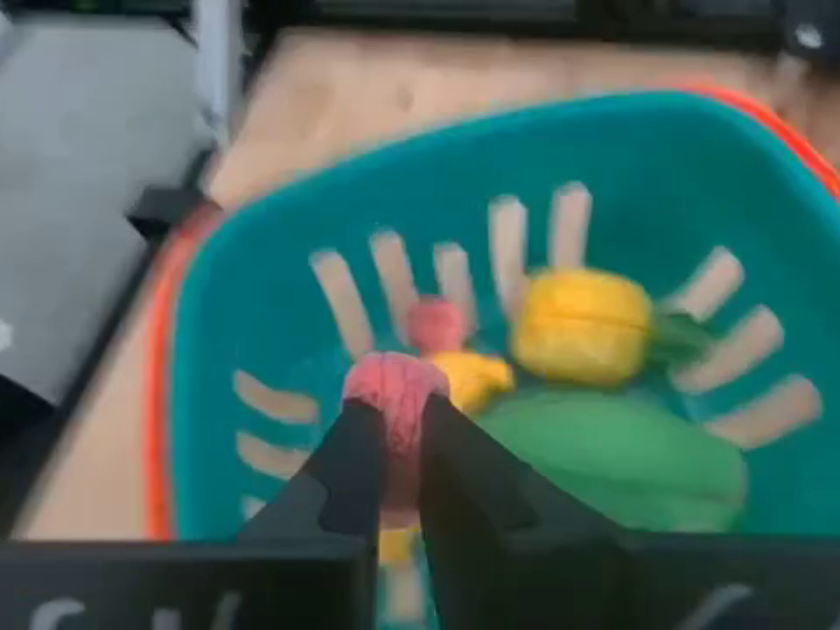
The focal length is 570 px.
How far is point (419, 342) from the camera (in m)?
0.260
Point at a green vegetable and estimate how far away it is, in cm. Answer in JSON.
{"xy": [613, 454], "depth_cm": 19.8}
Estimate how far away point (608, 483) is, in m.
0.194
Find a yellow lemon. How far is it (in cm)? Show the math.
Location: (581, 328)
Edge pixels: (575, 381), (590, 270)
Apparent span = √((590 - 575)² + (381 - 270)²) = 112 px
True span ≈ 4.7 cm
Distance from the camera = focal length × true span / apparent span = 570 × 4.7 / 112 = 23.9 cm
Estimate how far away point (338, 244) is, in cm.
22.0
